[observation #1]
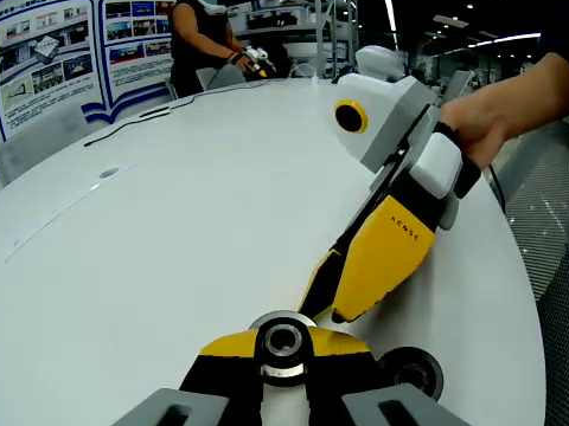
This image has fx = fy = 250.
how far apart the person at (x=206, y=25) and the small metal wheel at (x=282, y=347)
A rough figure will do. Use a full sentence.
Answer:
distance from the person at (x=206, y=25) to the small metal wheel at (x=282, y=347) is roughly 154 cm
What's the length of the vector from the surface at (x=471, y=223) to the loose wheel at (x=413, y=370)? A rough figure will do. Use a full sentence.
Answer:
Measured point to point, the surface at (x=471, y=223) and the loose wheel at (x=413, y=370) are 19 cm apart.
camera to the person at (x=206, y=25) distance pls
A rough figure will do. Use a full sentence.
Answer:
In camera coordinates, the person at (x=206, y=25) has a depth of 107 cm.
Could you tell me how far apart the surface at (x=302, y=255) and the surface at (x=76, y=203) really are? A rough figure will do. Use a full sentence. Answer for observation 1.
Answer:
distance from the surface at (x=302, y=255) to the surface at (x=76, y=203) is roughly 35 cm
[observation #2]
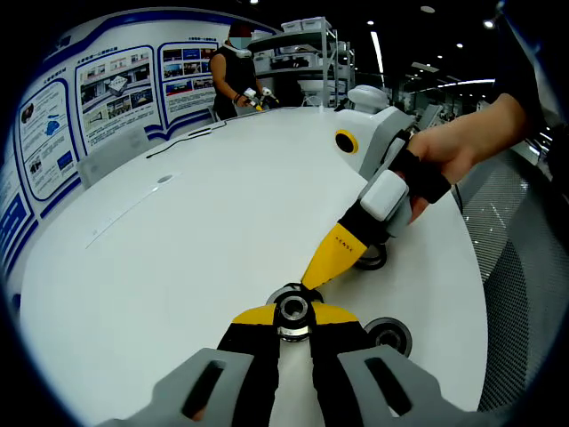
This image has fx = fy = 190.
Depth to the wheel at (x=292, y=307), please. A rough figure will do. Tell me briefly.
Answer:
The wheel at (x=292, y=307) is at a depth of 13 cm.
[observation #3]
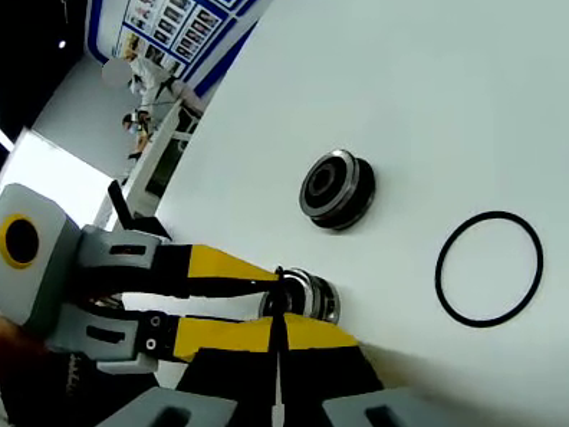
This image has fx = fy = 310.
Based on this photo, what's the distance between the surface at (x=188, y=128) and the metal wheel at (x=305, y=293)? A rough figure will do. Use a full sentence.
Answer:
A string stretched from the surface at (x=188, y=128) to the metal wheel at (x=305, y=293) would measure 211 cm.
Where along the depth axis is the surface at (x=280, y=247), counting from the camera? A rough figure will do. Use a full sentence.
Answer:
The distance from the camera to the surface at (x=280, y=247) is 20 cm.
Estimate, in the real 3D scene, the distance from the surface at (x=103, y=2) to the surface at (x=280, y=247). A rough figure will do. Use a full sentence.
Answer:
distance from the surface at (x=103, y=2) to the surface at (x=280, y=247) is roughly 371 cm
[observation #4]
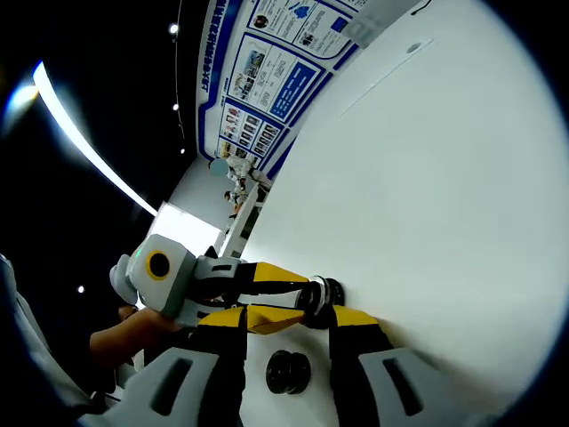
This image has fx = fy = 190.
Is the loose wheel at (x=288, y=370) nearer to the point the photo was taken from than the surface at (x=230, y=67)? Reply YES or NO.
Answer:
YES.
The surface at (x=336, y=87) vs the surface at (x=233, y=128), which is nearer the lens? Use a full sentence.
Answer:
Checking the surface at (x=336, y=87) against the surface at (x=233, y=128), the one with less depth is the surface at (x=336, y=87).
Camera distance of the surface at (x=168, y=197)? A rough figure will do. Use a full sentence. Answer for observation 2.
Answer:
Seen from the camera, the surface at (x=168, y=197) lies at a depth of 30 cm.
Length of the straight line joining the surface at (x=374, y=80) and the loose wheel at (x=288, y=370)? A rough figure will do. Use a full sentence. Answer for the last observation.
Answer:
From the surface at (x=374, y=80) to the loose wheel at (x=288, y=370) it is 47 cm.
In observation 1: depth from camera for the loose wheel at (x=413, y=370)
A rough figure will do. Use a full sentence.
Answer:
The photo places the loose wheel at (x=413, y=370) at a depth of 10 cm.
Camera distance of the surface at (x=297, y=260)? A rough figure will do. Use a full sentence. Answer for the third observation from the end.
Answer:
From where the picture was taken, the surface at (x=297, y=260) is about 18 cm away.
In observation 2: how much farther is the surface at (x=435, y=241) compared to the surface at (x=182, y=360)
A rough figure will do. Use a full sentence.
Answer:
With the surface at (x=182, y=360) set to zero depth, the surface at (x=435, y=241) sits at 8 cm.
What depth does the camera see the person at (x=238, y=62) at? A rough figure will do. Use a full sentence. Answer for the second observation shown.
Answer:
The person at (x=238, y=62) has a depth from the camera of 102 cm.
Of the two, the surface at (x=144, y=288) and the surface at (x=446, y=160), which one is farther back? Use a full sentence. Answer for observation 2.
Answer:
Comparing how far the surface at (x=144, y=288) and the surface at (x=446, y=160) are from the camera, the farther is the surface at (x=144, y=288).
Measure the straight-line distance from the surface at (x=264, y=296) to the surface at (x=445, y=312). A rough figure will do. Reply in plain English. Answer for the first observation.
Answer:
Straight-line distance, the surface at (x=264, y=296) to the surface at (x=445, y=312): 13 cm.
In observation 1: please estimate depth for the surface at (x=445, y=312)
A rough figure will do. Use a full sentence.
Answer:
The estimated depth of the surface at (x=445, y=312) from the camera is 14 cm.
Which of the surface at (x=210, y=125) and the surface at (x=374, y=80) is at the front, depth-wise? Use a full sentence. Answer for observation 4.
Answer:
Depth-wise, of the surface at (x=210, y=125) and the surface at (x=374, y=80), the nearer is the surface at (x=374, y=80).
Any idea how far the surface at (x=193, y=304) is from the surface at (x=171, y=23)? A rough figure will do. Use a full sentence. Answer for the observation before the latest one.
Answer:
The straight-line distance between the surface at (x=193, y=304) and the surface at (x=171, y=23) is 325 cm.
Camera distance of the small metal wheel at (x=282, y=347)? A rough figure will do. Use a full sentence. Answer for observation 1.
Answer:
The small metal wheel at (x=282, y=347) lies at roughly 12 cm from the camera.
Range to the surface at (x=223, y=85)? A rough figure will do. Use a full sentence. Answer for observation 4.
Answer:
Measured from the camera, the surface at (x=223, y=85) is 208 cm away.
